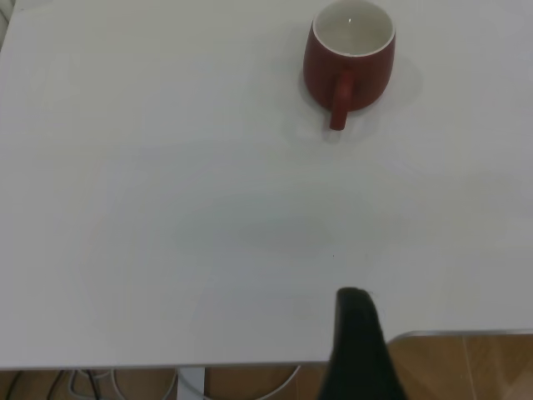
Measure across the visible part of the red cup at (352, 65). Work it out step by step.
Physical span ≈ 8.8 cm
Edge pixels: (305, 55), (389, 74)
Span in pixels = √((389 - 305)² + (74 - 55)²) = 86 px
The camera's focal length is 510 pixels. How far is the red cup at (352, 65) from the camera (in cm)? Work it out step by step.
Distance = focal length · physical span / span in pixels = 510 · 8.8 / 86 = 52.2 cm
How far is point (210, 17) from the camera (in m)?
0.612
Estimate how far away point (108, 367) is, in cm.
44.1
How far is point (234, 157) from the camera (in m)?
0.527
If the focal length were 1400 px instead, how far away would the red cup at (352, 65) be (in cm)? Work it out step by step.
Distance = focal length · physical span / span in pixels = 1400 · 8.8 / 86 = 143.3 cm
